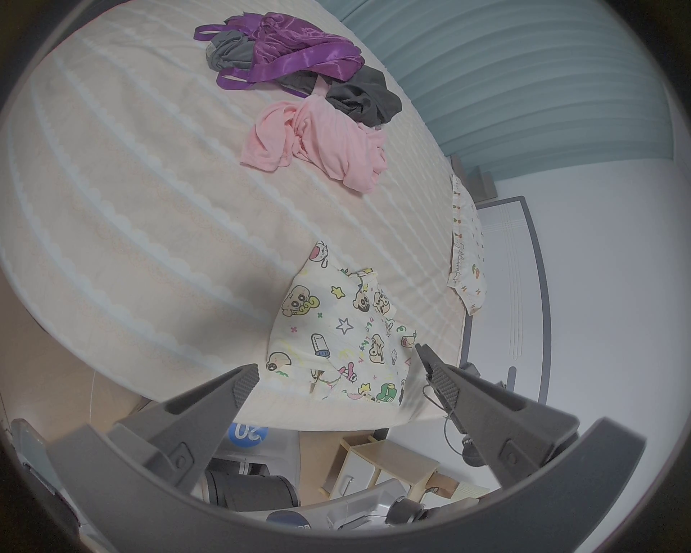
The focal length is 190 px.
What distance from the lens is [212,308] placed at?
0.186 meters

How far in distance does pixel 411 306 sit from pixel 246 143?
49.9 centimetres

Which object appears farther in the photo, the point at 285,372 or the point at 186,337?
the point at 285,372

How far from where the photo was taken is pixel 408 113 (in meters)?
0.700

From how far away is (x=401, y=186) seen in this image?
50.9 centimetres

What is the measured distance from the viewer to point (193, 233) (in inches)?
6.94

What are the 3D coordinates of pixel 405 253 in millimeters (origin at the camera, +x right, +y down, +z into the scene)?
(160, -59, 478)

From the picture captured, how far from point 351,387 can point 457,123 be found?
5.513ft

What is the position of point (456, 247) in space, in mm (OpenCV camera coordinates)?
(503, -131, 760)

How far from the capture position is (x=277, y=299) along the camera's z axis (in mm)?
243

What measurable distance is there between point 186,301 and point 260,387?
0.466 ft

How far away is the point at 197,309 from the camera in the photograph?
0.570ft

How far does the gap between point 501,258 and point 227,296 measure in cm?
132.1

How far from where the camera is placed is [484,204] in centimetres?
118.4

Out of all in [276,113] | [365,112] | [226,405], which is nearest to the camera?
[226,405]

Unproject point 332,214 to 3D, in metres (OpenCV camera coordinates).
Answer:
(-0.022, -0.110, 0.321)

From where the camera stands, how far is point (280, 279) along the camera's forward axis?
0.249 metres

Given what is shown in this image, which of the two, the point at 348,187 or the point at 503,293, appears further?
the point at 503,293

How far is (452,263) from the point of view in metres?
0.738

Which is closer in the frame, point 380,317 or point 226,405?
point 226,405

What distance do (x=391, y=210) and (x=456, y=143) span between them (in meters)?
1.364

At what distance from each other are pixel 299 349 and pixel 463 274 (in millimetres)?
727

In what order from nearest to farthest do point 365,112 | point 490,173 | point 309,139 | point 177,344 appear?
point 177,344
point 309,139
point 365,112
point 490,173
